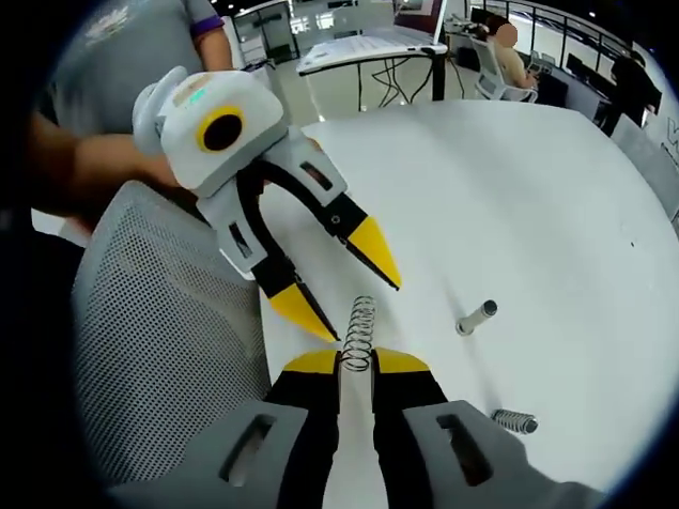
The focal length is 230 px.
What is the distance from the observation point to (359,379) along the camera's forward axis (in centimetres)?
17.0

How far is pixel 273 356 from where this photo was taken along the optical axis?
193 millimetres

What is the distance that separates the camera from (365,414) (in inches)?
6.00

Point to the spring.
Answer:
(359, 319)

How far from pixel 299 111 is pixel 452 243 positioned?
2.546 m

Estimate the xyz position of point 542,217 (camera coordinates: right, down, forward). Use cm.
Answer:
(26.7, -4.8, 20.6)

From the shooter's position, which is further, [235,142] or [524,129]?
[524,129]

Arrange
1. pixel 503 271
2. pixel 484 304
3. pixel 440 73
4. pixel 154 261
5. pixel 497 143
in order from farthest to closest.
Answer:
pixel 440 73
pixel 497 143
pixel 503 271
pixel 154 261
pixel 484 304

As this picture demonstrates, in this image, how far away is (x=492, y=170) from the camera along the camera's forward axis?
26.2 centimetres

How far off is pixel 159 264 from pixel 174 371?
0.093 meters

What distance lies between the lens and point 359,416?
0.152 meters

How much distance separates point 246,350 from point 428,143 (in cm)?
38.3

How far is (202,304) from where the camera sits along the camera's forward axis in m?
0.186

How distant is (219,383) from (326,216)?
18.0cm

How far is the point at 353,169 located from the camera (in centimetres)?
30.8

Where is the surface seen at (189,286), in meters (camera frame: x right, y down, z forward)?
(-0.142, 0.030, 0.179)

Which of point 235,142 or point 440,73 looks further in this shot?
point 440,73

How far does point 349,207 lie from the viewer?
139 millimetres
